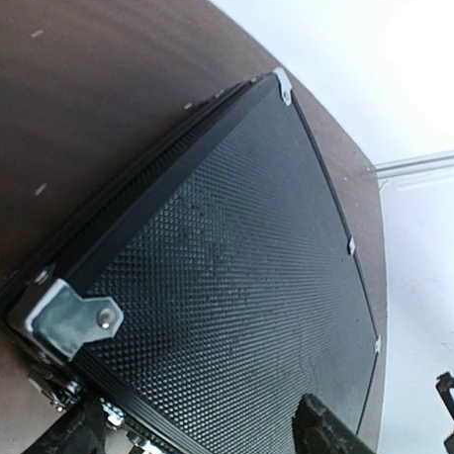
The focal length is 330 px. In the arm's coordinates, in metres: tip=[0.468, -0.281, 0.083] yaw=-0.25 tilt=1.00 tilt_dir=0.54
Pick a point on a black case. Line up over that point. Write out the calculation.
Black case: pixel (218, 240)
Spot straight below the gripper: (172, 405)
Error right in the picture ≈ 0.023 m
Error up in the picture ≈ 0.060 m
Picture right, in the arm's axes = (cos(yaw), sin(yaw)) = (cos(-0.25), sin(-0.25)) = (0.969, -0.247)
Picture up, in the arm's axes = (-sin(yaw), cos(yaw)) = (0.247, 0.969)
Move = error right · picture right + error up · picture up = 0.023 · (0.969, -0.247) + 0.060 · (0.247, 0.969) = (0.037, 0.052) m
New position = tip + move = (0.468, -0.281) + (0.037, 0.052) = (0.505, -0.229) m
Length of the move = √(0.037² + 0.052²) = 0.064 m
Already lined up (within 0.02 m)? 0.064 ≥ 0.02, so no
